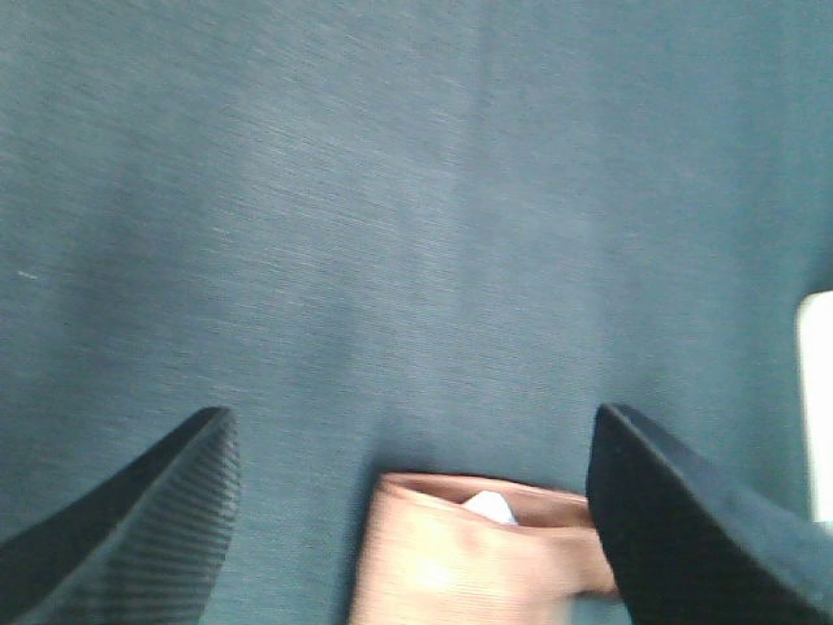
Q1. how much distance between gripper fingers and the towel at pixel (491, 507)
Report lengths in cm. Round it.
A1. 21 centimeters

